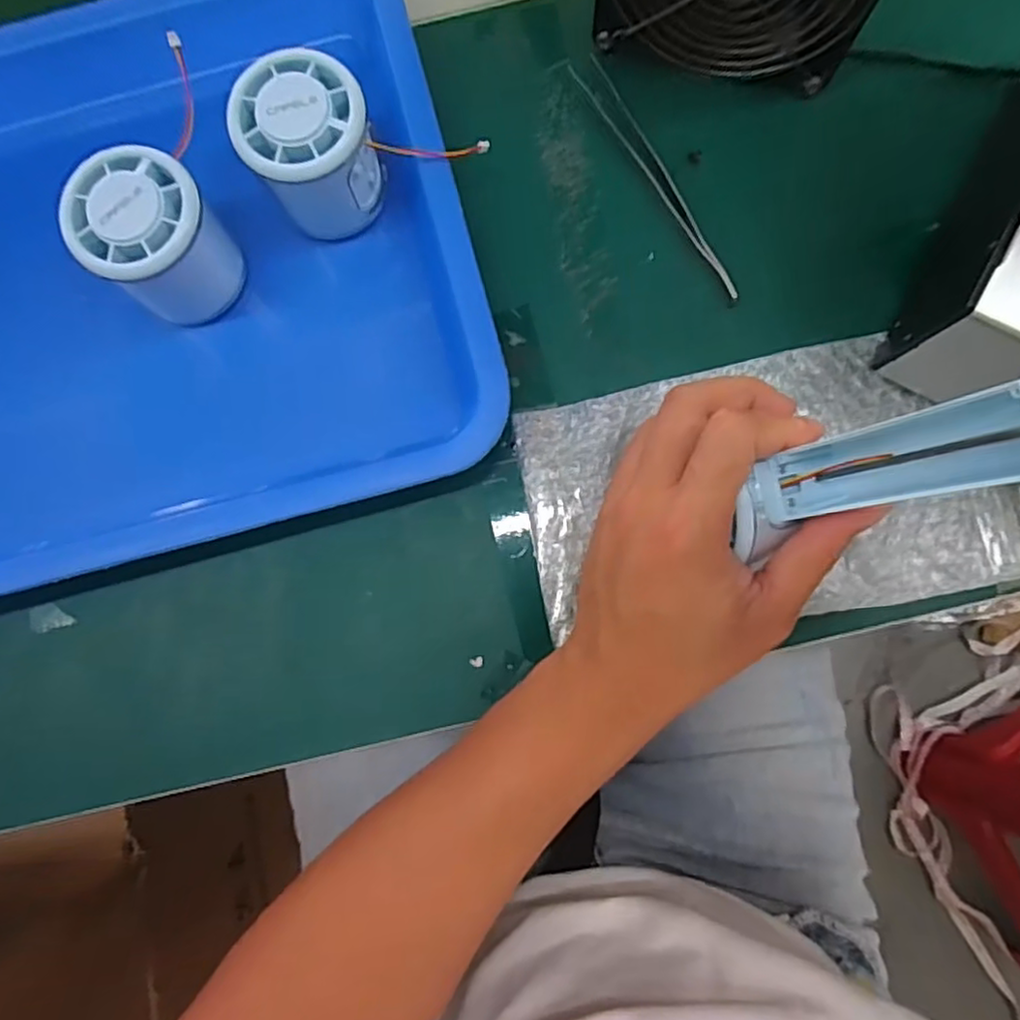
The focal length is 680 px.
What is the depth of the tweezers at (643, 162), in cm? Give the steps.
Edges: (577, 72), (731, 302)
True size across the line of sight ≈ 13.5 cm
Size in pixels = √((731 - 577)² + (302 - 72)²) = 277 px
Distance = focal length · true size / size in pixels = 680 · 13.5 / 277 = 33.1 cm
